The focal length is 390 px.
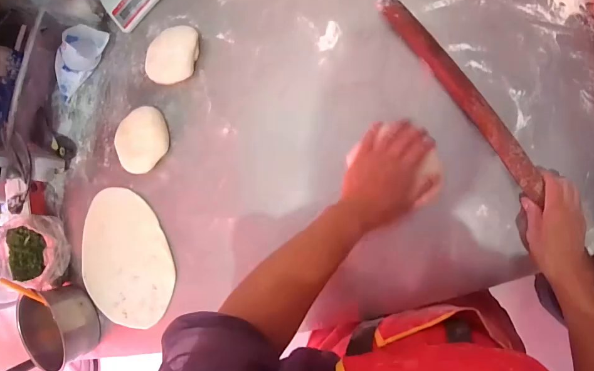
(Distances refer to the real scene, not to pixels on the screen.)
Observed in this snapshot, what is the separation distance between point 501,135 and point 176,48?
19.03 inches

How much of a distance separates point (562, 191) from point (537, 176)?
0.039 meters

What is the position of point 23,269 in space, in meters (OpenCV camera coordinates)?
(-0.599, 0.162, 0.660)

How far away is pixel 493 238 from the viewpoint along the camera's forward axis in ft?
1.531

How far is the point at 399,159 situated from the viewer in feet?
1.469

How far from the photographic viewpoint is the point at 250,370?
0.257m

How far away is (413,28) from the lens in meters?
0.461

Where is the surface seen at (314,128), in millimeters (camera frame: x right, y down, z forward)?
(23, -78, 524)

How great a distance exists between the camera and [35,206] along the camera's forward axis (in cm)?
62.2

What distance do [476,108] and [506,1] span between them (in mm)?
193

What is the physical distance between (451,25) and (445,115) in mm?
135

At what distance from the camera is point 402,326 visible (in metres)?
0.442

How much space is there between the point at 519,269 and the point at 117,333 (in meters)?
0.687

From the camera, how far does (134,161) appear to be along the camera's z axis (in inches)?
22.41

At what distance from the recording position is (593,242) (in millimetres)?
422

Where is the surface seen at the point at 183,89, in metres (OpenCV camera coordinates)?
(-0.183, -0.153, 0.582)

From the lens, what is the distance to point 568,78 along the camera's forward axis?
43.7 centimetres
